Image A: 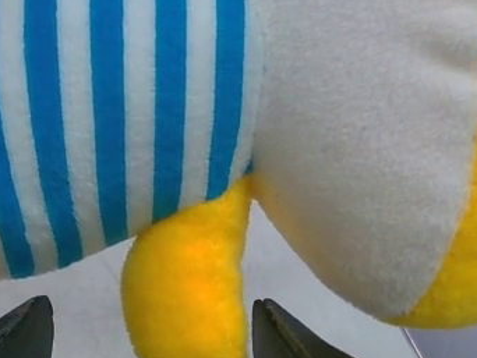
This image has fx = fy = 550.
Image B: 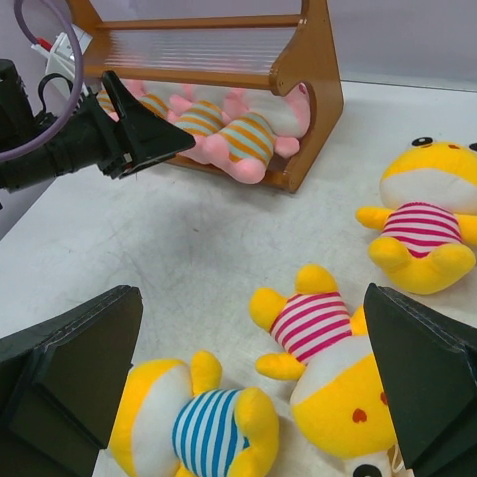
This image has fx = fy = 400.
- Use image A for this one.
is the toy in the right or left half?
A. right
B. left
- B
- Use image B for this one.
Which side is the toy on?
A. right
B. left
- A
